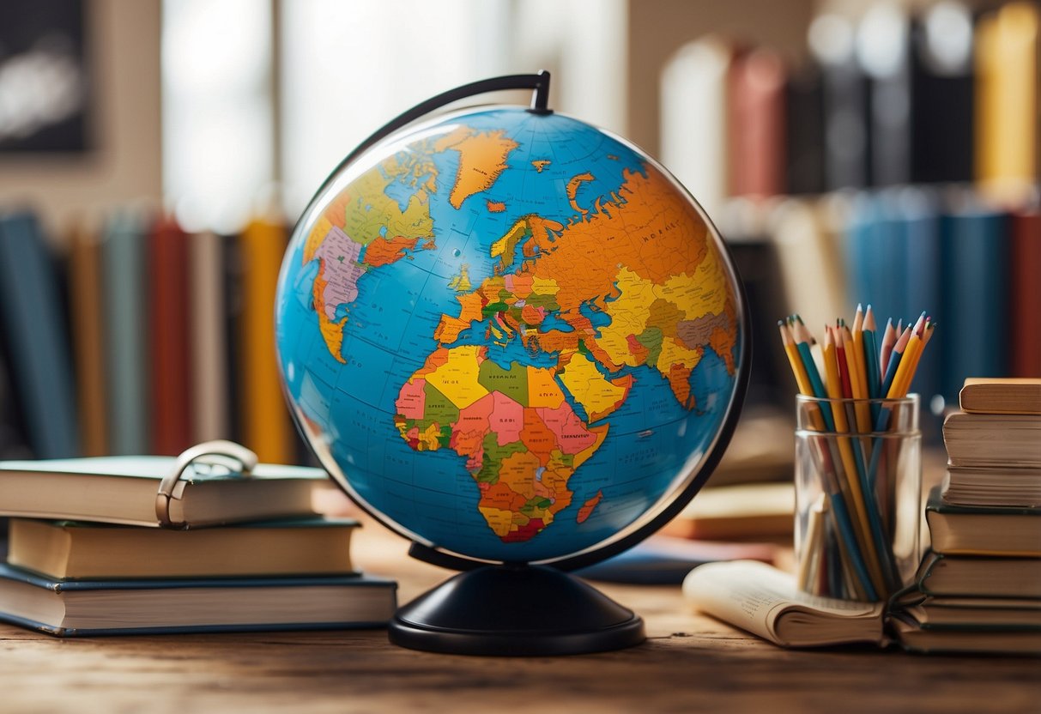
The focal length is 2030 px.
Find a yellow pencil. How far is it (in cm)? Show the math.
Position in the image: (850, 468)
Edges: (826, 328), (876, 590)
Apparent span = √((876 - 826)² + (590 - 328)²) = 267 px
True span ≈ 16.8 cm
Distance from the camera = focal length × true span / apparent span = 2030 × 16.8 / 267 = 127.7 cm
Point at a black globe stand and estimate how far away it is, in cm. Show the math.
Position in the image: (516, 616)
Edges: (395, 616), (643, 620)
Apparent span = √((643 - 395)² + (620 - 616)²) = 248 px
True span ≈ 14.9 cm
Distance from the camera = focal length × true span / apparent span = 2030 × 14.9 / 248 = 122.0 cm
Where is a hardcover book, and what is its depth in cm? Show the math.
Position in the image: (182, 548)
Edges: (8, 552), (348, 548)
Apparent span = √((348 - 8)² + (552 - 548)²) = 340 px
True span ≈ 21.4 cm
Distance from the camera = focal length × true span / apparent span = 2030 × 21.4 / 340 = 127.8 cm
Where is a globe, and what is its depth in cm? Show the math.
Position in the image: (509, 335)
Edges: (297, 227), (722, 444)
Apparent span = √((722 - 297)² + (444 - 227)²) = 477 px
True span ≈ 28.0 cm
Distance from the camera = focal length × true span / apparent span = 2030 × 28.0 / 477 = 119.2 cm
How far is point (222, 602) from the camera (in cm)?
126.0
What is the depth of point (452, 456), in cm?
117.6
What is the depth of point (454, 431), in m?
1.171
